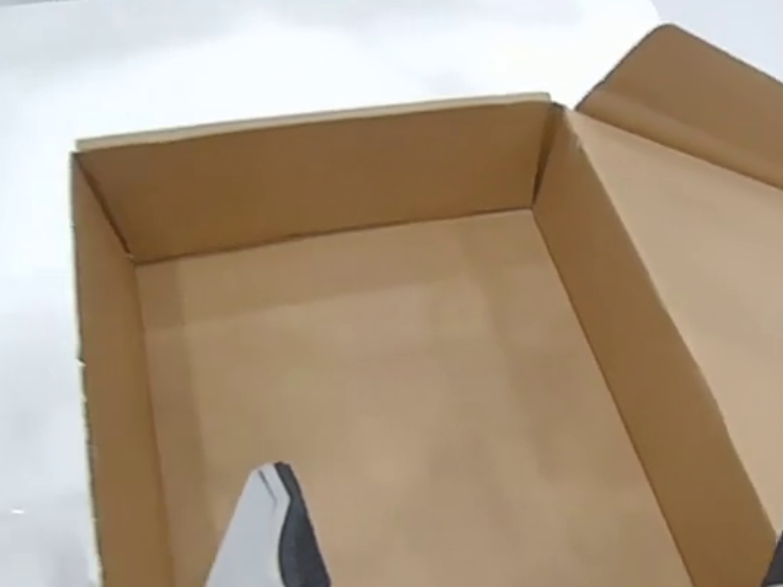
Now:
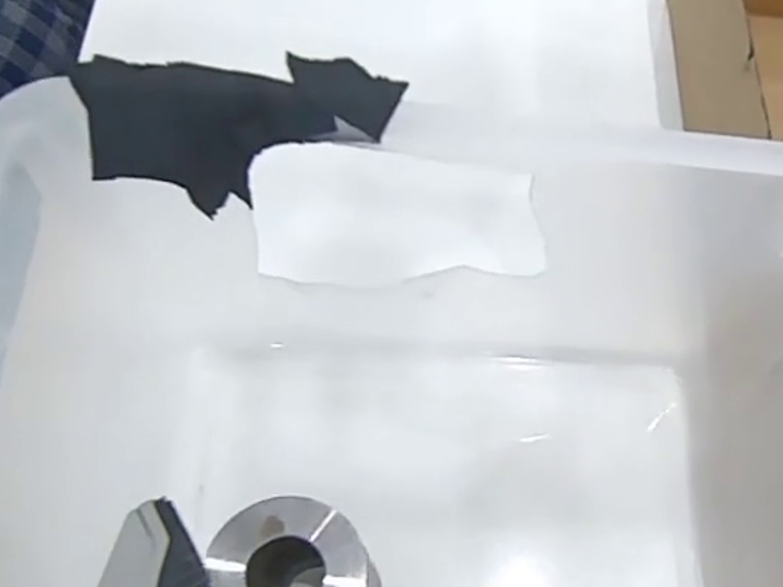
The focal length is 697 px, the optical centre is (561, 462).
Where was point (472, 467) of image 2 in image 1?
out of view
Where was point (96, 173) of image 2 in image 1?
out of view
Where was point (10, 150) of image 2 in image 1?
out of view
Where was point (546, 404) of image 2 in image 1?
out of view
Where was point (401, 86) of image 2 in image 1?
out of view
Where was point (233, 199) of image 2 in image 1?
out of view
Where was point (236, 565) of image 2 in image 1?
out of view
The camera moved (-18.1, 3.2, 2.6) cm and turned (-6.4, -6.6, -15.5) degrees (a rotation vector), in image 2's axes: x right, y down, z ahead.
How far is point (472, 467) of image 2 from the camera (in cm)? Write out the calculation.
Same point in image 1: out of view, so can't triangulate
Estimated depth ≈ 23.1 cm
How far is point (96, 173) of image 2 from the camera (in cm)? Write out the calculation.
Same point in image 1: out of view, so can't triangulate
Estimated depth ≈ 15.5 cm
